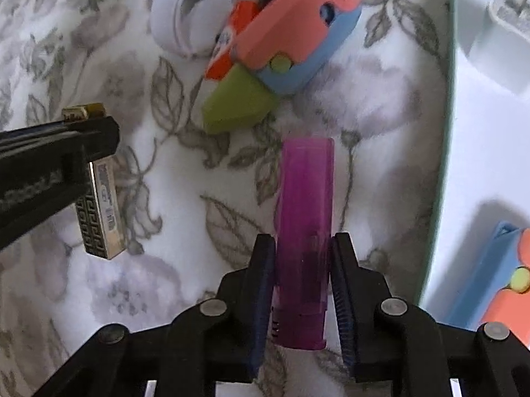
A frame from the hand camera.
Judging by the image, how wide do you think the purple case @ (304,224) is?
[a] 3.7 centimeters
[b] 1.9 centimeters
b
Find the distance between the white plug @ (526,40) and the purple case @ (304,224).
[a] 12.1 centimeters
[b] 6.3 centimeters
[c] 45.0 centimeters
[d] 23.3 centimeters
a
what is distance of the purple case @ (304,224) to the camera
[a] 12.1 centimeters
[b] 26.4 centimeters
a
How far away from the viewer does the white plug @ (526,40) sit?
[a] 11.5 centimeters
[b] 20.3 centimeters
a
